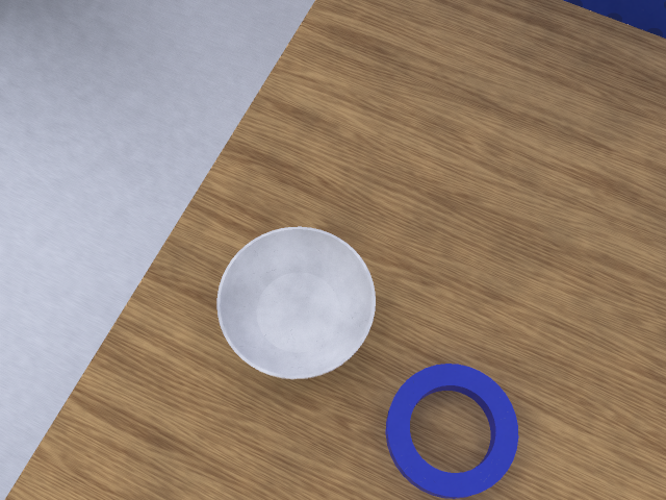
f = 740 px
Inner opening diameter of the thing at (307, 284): 140 millimetres
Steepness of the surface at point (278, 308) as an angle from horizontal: 0 deg
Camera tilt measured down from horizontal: 68 deg
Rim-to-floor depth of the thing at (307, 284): 38 millimetres
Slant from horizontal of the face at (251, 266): 48 deg
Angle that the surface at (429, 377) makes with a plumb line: 90 deg
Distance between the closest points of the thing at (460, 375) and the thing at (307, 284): 51 millimetres
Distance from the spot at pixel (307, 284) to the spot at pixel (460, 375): 169 millimetres
